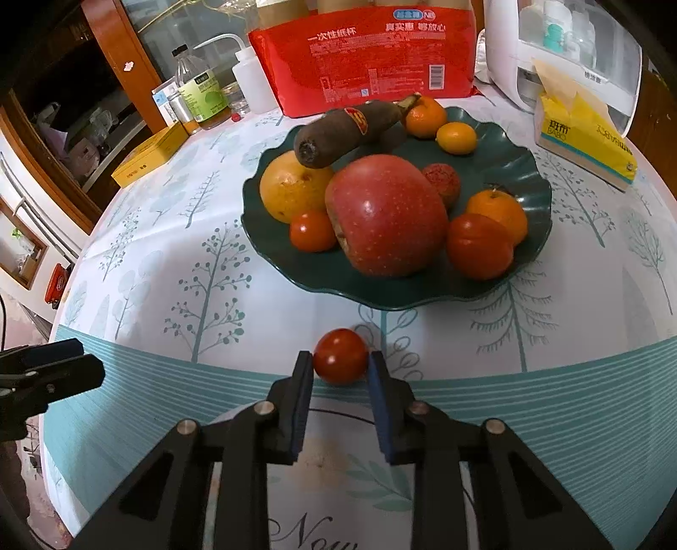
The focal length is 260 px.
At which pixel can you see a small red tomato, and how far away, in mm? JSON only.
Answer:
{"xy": [340, 356], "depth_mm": 111}

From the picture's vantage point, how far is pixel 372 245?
0.109m

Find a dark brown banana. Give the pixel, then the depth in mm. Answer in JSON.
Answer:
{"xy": [350, 128], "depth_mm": 139}

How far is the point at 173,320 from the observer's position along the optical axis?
0.176m

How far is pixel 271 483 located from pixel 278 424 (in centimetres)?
7.6

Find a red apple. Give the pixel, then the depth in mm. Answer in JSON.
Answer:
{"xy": [387, 226], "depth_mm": 104}

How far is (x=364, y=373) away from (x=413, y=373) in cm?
2.8

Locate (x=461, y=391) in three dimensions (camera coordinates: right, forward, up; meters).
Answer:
(0.062, 0.115, -0.051)

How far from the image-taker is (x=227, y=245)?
199 mm

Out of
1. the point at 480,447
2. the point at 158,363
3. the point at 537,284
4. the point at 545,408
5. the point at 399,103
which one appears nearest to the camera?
the point at 480,447

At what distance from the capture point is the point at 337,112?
14.4cm

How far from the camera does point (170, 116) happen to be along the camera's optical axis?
1.229ft

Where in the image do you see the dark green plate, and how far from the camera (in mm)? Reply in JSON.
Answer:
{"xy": [525, 178], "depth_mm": 148}

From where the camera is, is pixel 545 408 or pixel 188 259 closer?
pixel 545 408

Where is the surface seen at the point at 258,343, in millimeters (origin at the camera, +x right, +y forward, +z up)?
(-50, 151, -32)

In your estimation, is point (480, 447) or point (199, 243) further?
point (199, 243)

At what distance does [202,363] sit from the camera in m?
0.153

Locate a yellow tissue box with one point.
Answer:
[588, 140]

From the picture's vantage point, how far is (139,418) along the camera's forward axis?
0.461ft

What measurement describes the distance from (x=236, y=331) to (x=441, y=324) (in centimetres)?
12.6

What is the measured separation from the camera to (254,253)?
0.187m

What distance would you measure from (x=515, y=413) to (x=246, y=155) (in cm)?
35.3
